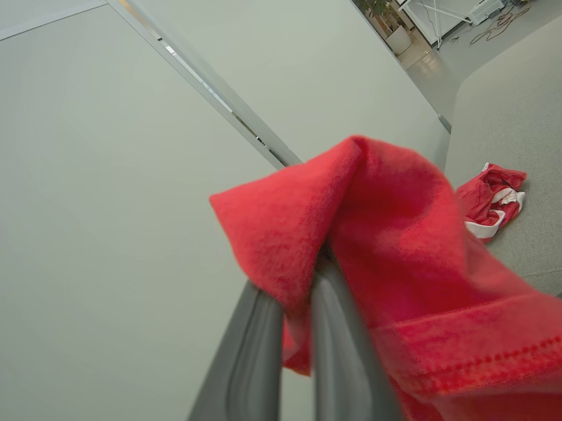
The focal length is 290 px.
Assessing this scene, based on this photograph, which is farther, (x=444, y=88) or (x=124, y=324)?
(x=444, y=88)

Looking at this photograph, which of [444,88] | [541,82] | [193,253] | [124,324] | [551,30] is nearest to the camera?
[124,324]

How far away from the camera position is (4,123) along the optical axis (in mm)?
440

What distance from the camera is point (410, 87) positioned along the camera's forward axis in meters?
1.260

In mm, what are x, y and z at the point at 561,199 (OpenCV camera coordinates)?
(471, -19, 449)

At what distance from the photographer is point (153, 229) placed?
21.05 inches

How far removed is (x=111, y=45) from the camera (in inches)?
22.86

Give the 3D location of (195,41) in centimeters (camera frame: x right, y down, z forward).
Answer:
(-21.8, -43.2, 70.9)

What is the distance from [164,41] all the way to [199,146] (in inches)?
11.06

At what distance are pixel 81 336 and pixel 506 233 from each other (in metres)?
0.726

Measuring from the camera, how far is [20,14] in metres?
0.526

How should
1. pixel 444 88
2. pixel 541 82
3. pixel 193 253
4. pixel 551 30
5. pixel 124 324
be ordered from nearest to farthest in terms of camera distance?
pixel 124 324 < pixel 193 253 < pixel 541 82 < pixel 551 30 < pixel 444 88

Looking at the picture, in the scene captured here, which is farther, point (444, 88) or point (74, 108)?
point (444, 88)

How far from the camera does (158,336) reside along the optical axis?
494 mm

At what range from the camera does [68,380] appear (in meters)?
0.411

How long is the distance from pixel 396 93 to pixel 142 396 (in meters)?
1.291

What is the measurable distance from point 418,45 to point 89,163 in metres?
4.346

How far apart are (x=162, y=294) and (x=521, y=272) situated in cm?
61.0

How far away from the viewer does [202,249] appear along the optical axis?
57.9 centimetres

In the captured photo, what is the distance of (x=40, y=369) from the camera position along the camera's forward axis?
15.59 inches

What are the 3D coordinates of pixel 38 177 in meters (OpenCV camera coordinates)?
(-0.389, -0.053, 0.451)

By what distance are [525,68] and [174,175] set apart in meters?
1.040

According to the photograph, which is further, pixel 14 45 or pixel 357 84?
pixel 357 84
